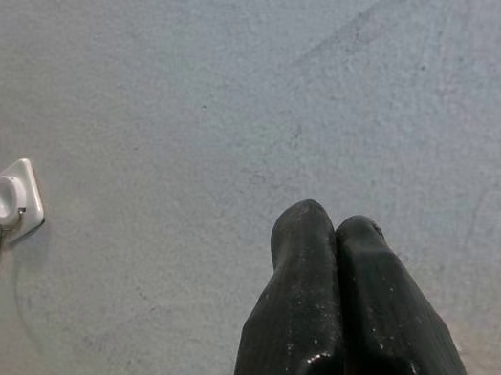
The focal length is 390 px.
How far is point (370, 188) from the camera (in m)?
0.13
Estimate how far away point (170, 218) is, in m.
0.18
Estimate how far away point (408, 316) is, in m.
0.06
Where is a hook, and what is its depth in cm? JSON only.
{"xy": [10, 195], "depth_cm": 21.9}
